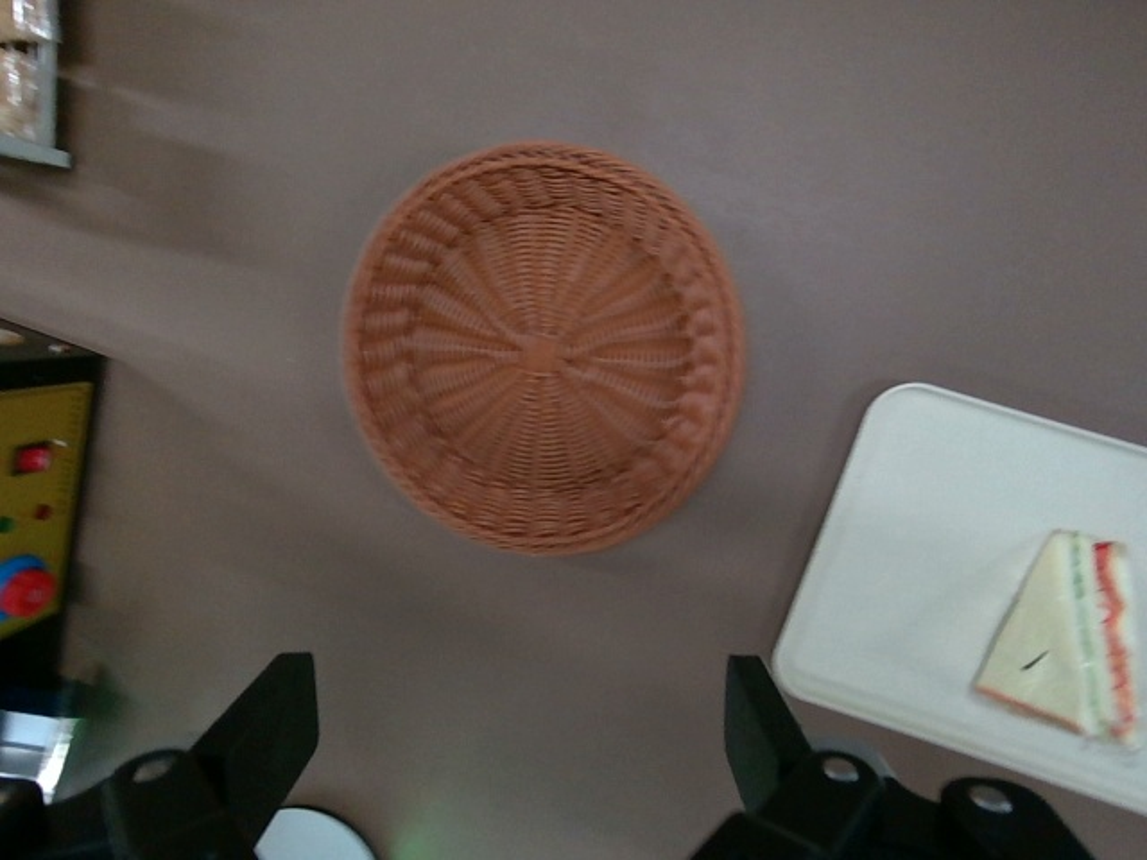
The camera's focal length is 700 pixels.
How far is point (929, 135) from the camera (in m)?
0.478
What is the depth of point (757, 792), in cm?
12.2
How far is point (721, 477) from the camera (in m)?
0.544
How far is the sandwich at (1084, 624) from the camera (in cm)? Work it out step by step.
True size ≈ 14.8 cm
Edges: (1049, 721), (1114, 543)
Size in the image = √((1114 − 1049)² + (721 − 543)²) = 189 px
Depth = focal length × true size ÷ size in the image = 700 × 14.8 ÷ 189 = 54.8 cm
